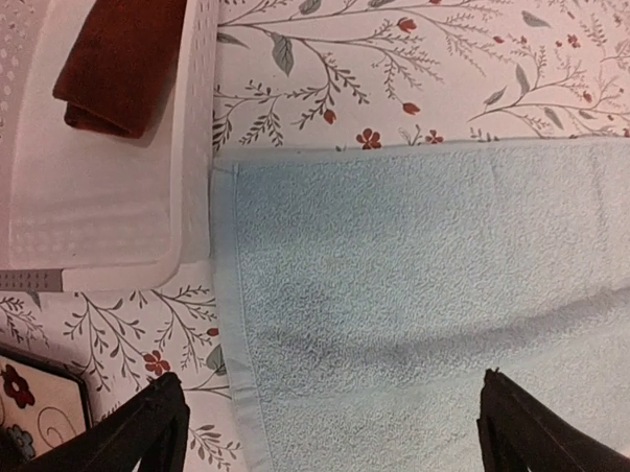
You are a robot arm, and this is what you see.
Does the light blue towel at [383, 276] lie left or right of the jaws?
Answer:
Going by the photo, right.
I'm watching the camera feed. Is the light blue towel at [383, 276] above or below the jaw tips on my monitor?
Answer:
In the picture, the light blue towel at [383, 276] is above the jaw tips.
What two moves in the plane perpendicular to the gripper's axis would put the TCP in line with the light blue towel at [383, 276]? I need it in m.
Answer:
Move the gripper 0.032 metres to the right and 0.042 metres down.
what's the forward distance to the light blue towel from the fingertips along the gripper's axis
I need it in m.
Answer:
0.121 metres in the pointing direction.
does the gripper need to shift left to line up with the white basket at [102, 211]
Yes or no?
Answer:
yes
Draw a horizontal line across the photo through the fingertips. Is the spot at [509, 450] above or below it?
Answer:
The spot at [509, 450] appears below the fingertips in the photo.
